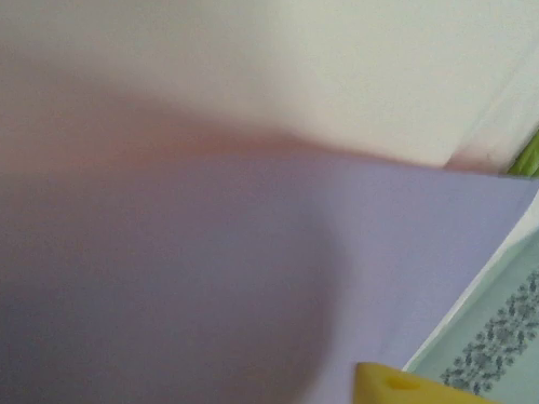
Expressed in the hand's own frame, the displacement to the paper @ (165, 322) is 1.9 cm to the left, 2.5 cm up and 1.1 cm back.
